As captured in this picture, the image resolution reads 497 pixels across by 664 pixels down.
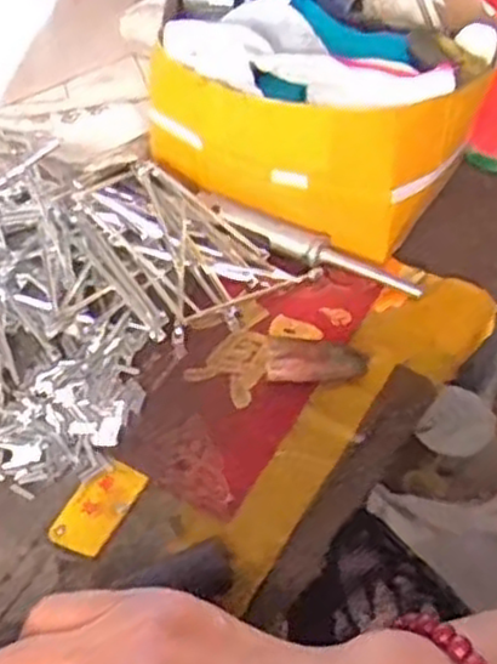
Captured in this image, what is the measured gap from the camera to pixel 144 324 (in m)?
0.434

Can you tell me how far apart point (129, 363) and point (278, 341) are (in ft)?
0.245

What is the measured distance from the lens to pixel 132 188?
49.1 cm

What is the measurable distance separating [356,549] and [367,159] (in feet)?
0.717

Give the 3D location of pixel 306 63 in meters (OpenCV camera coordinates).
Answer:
(0.028, -0.131, 0.421)

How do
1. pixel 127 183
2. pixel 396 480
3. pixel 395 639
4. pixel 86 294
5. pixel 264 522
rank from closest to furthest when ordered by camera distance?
pixel 395 639 → pixel 264 522 → pixel 86 294 → pixel 127 183 → pixel 396 480

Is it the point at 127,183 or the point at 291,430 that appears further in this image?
the point at 127,183

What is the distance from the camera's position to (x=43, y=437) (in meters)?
0.389

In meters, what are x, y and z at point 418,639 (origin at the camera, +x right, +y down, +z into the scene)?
(0.057, 0.103, 0.284)

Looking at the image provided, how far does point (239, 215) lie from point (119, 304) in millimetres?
88

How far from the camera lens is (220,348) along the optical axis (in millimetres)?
427

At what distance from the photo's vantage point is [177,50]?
0.428 metres

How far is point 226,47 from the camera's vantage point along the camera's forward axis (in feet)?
1.374

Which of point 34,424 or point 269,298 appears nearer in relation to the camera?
point 34,424

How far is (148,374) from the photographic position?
417 mm

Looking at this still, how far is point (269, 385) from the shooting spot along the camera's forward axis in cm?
40.9

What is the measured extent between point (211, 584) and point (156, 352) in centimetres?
13.0

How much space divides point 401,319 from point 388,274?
0.026 meters

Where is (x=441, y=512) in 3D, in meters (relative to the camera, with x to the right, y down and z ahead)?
(0.205, 0.192, 0.903)

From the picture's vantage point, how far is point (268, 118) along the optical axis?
0.418 m

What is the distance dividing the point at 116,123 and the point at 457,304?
23.9 centimetres

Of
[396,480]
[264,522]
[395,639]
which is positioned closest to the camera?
[395,639]

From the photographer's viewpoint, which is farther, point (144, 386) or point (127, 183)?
point (127, 183)
